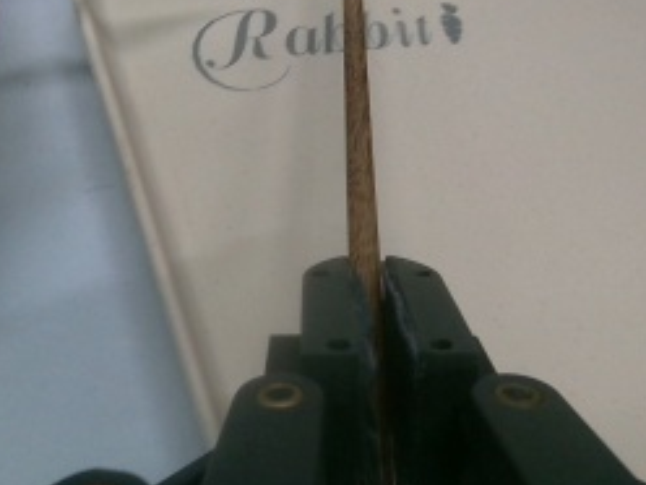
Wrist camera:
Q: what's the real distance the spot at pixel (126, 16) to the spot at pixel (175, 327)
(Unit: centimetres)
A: 9.7
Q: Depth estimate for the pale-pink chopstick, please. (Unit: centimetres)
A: not in the image
